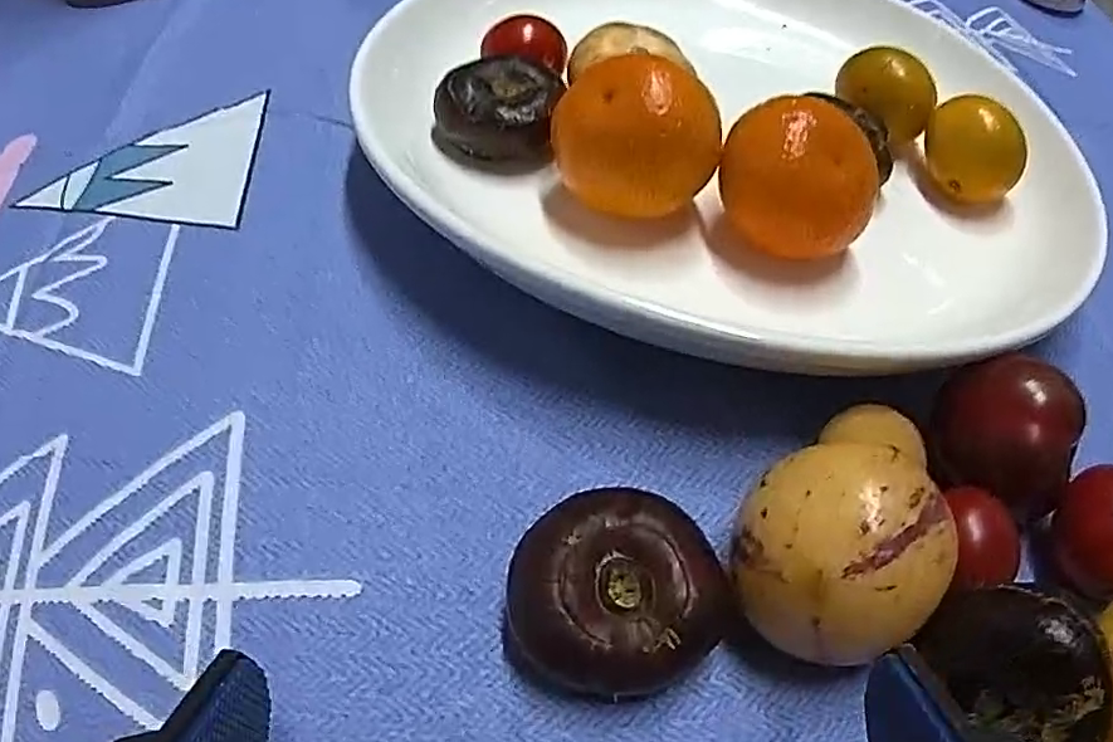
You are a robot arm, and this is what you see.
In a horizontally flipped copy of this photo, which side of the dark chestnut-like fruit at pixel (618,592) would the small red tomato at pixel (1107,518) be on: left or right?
left
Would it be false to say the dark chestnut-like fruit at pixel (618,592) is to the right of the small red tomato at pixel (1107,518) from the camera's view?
yes
